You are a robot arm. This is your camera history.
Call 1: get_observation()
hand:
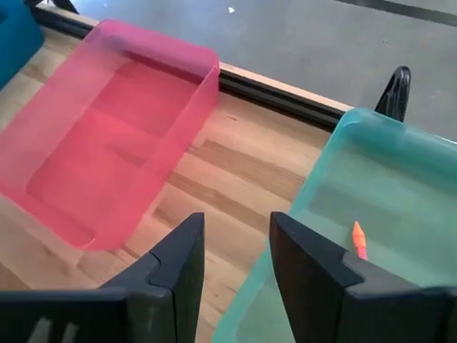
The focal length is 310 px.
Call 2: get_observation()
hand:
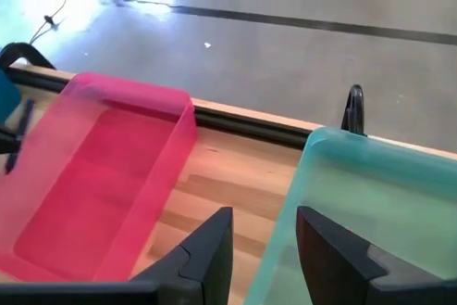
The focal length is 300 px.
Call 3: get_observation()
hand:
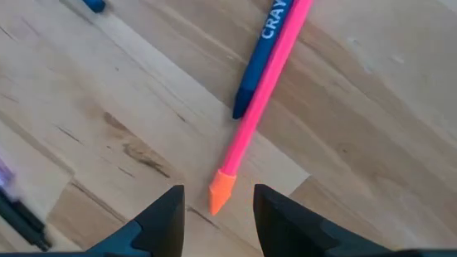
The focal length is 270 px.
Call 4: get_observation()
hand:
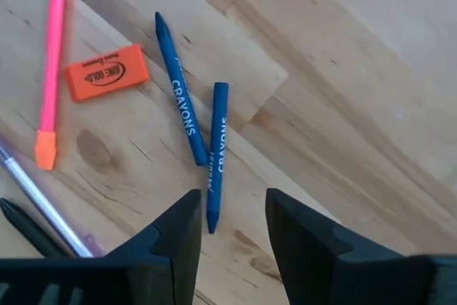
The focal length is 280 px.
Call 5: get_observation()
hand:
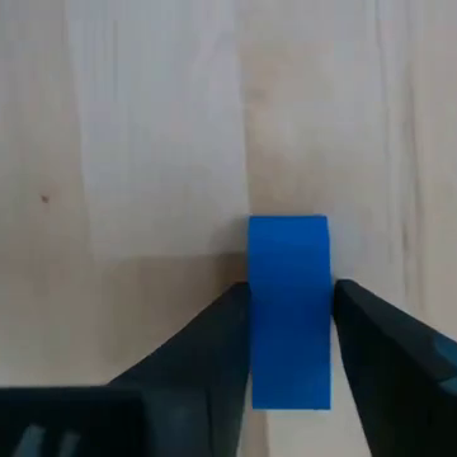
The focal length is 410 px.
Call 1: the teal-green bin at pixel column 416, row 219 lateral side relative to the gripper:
Right
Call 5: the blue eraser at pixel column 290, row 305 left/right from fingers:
Left: 0.4 cm
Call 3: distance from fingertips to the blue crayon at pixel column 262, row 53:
6.8 cm
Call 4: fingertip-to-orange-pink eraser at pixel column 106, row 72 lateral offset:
Left: 7.0 cm
